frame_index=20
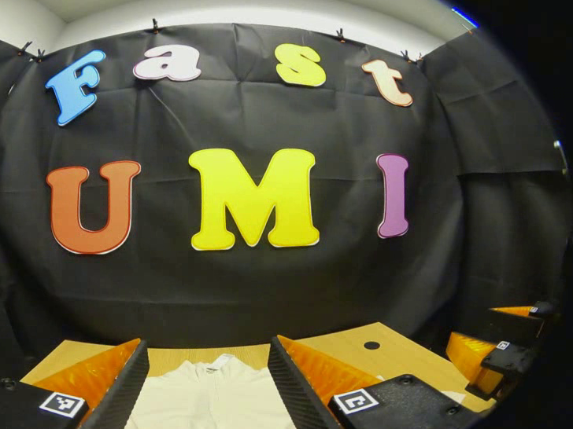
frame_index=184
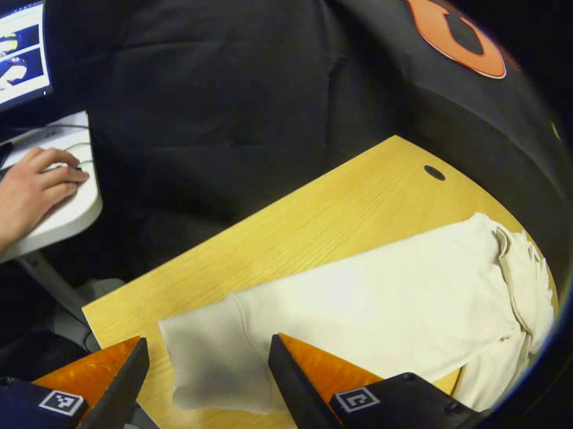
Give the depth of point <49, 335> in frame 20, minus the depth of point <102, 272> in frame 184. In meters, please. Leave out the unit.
-0.402
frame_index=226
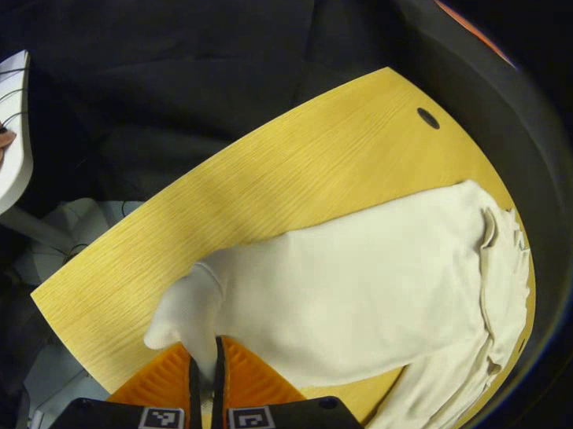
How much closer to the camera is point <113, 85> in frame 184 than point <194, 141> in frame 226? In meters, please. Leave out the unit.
0.413
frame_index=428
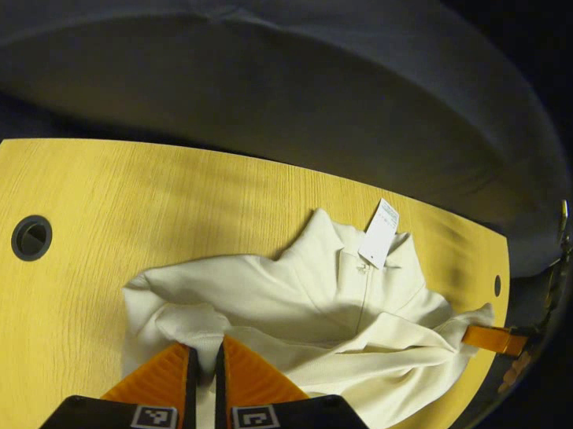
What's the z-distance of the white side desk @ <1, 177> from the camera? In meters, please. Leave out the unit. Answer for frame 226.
0.128
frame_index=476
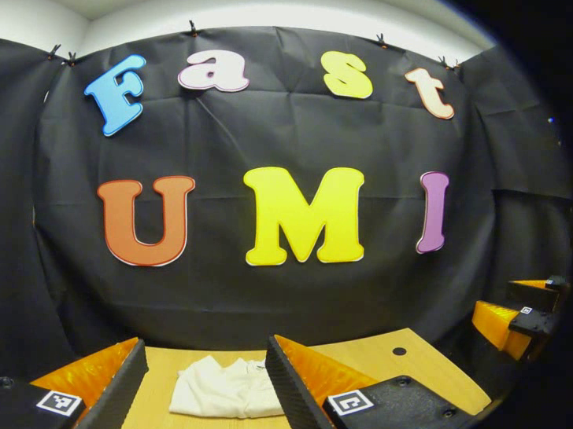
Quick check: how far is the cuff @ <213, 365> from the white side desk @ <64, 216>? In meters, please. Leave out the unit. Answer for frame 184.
0.230
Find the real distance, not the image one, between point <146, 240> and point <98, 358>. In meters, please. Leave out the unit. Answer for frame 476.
0.654
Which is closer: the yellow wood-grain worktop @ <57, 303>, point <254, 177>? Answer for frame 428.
yellow wood-grain worktop @ <57, 303>
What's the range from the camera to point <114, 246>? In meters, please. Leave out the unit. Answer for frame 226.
0.161
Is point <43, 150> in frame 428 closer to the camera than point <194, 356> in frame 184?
no
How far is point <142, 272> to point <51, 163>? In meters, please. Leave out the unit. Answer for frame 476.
0.559
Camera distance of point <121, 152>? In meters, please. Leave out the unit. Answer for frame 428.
0.245
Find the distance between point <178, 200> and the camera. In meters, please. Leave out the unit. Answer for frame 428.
0.242
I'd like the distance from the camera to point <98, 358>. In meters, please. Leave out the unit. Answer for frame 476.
0.078
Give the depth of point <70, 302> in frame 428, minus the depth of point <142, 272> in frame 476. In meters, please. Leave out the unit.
-0.489
